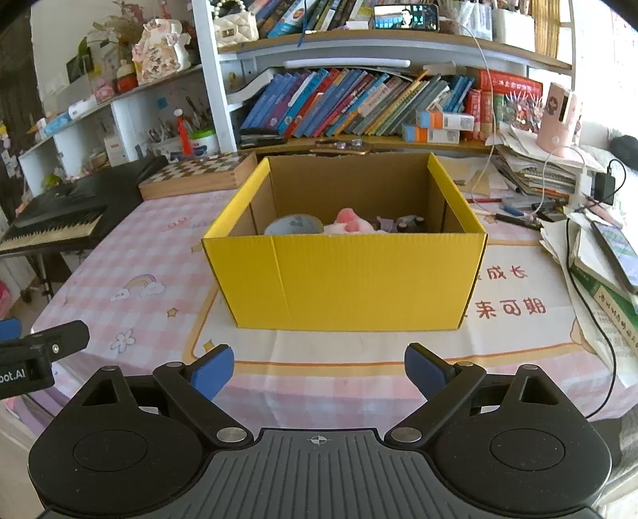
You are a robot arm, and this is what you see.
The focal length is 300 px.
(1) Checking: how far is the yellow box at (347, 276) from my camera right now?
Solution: Close to 9.7 in.
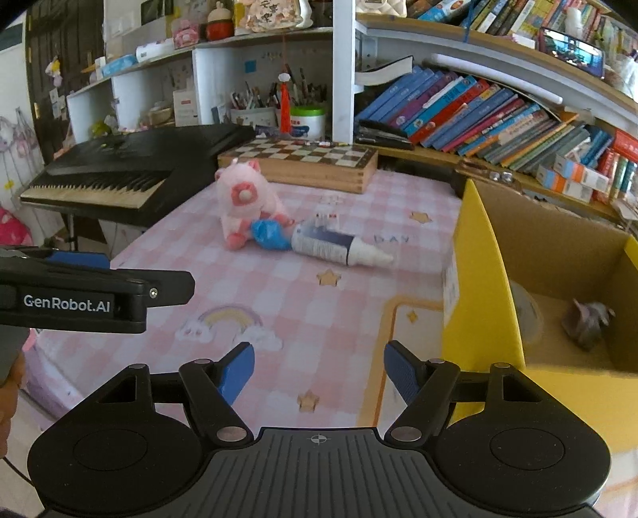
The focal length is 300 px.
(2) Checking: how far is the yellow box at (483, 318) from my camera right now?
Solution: Close to 6.1 in.
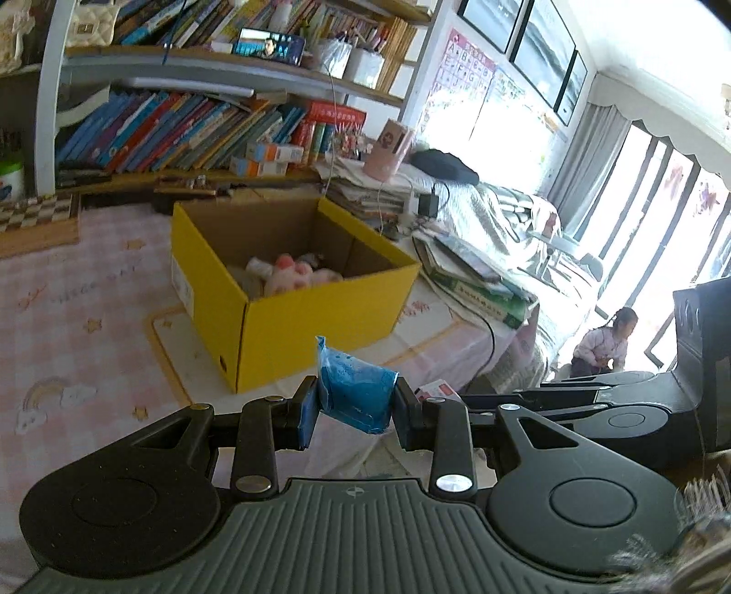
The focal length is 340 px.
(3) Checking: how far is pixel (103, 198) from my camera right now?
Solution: Close to 21.6 in.
